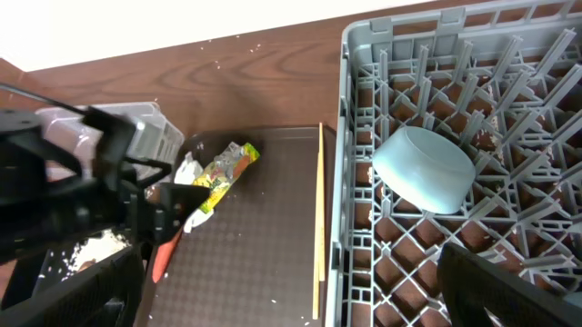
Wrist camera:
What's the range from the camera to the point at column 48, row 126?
The depth is 609 mm.
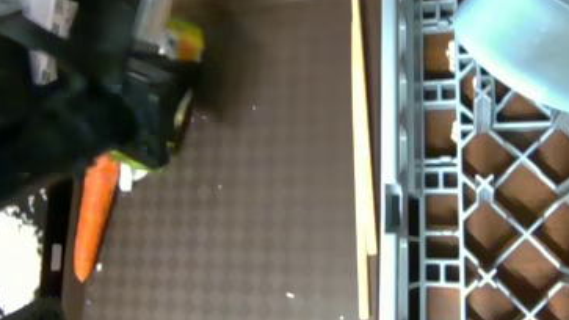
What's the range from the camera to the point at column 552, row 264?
The depth is 341 mm.
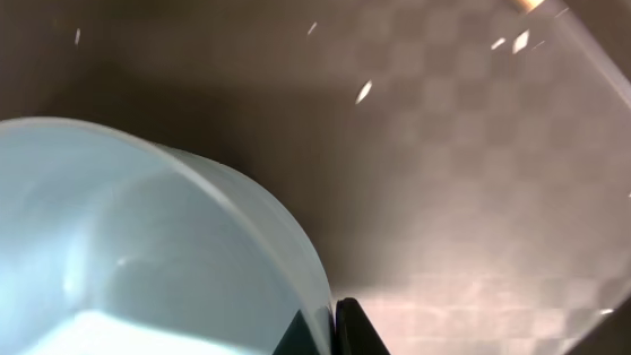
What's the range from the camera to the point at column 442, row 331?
The depth is 138 mm.
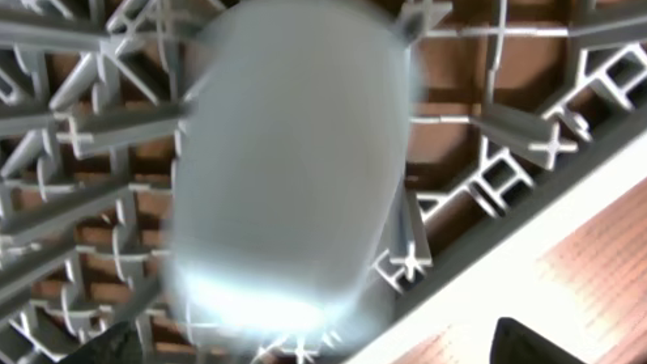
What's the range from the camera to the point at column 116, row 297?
The depth is 254 mm.
